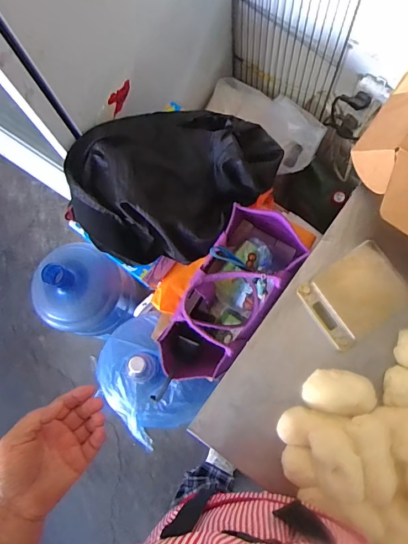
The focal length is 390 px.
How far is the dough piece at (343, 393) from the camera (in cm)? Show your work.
Edge pixels: (302, 385), (377, 401)
Physical size ≈ 9.9 cm
Size in the image = sqrt((377 - 302)^2 + (401 - 385)^2) = 77 px
Distance = focal length * physical size / size in the image = 390 * 9.9 / 77 = 50.1 cm
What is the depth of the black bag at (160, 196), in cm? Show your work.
Edge pixels: (63, 170), (278, 170)
Physical size ≈ 39.9 cm
Size in the image = 278 - 63 = 215 px
Distance = focal length * physical size / size in the image = 390 * 39.9 / 215 = 72.4 cm
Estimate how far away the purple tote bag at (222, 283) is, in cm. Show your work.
Edge pixels: (277, 212), (177, 380)
Physical size ≈ 38.9 cm
Size in the image = sqrt((277 - 177)^2 + (380 - 212)^2) = 196 px
Distance = focal length * physical size / size in the image = 390 * 38.9 / 196 = 77.4 cm
